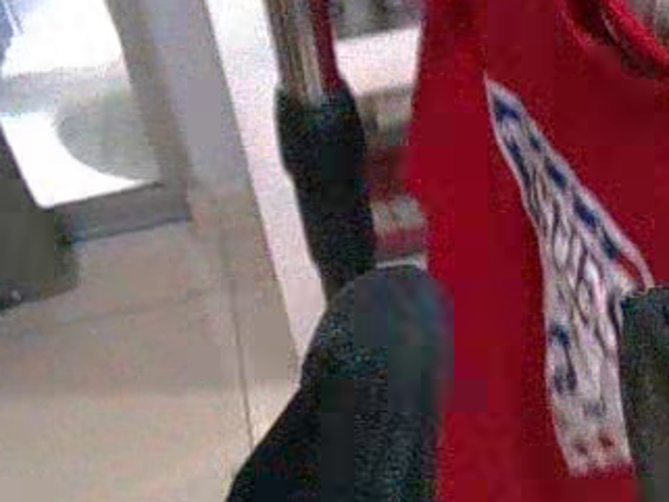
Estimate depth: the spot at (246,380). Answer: 1203mm
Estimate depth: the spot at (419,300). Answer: 84mm
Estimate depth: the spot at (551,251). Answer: 425mm
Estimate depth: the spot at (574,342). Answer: 437mm
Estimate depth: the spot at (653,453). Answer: 81mm
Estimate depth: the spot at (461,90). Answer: 467mm
